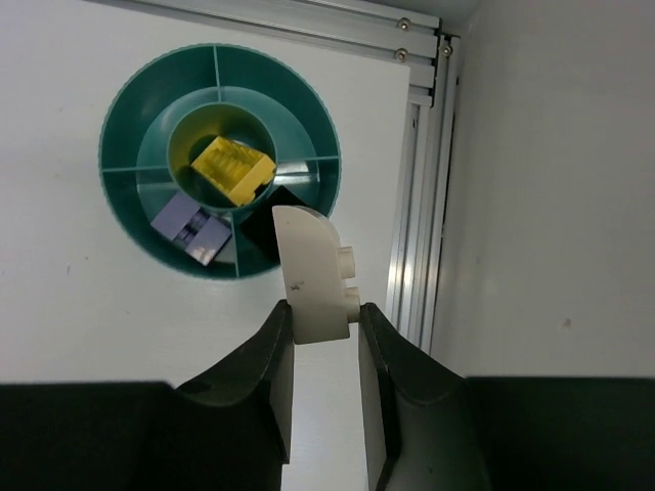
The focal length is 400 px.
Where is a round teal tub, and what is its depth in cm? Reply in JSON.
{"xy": [123, 133], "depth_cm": 26.5}
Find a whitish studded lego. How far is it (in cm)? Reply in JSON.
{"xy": [315, 276], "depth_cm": 13.3}
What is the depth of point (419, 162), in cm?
39.6
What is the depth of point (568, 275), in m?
0.241
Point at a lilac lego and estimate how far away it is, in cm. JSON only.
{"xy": [190, 227], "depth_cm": 28.7}
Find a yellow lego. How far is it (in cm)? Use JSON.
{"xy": [233, 169], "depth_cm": 24.2}
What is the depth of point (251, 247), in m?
0.291
